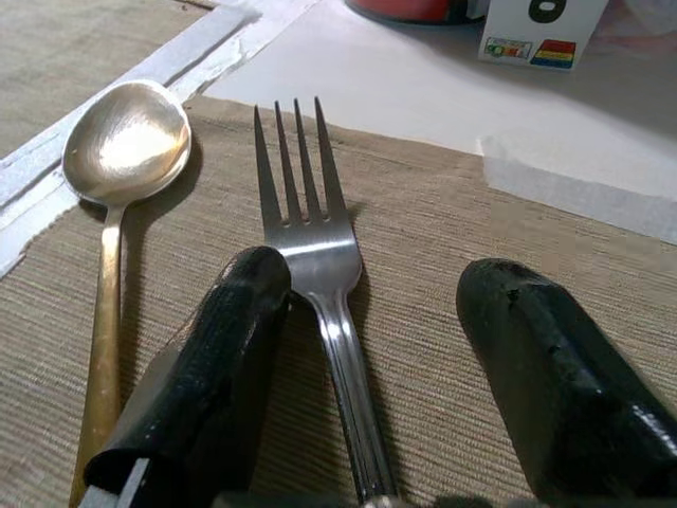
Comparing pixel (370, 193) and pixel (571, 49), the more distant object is pixel (571, 49).
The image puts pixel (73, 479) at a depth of 3 inches.
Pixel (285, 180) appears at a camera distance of 6 inches.
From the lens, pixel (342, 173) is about 6 inches away.
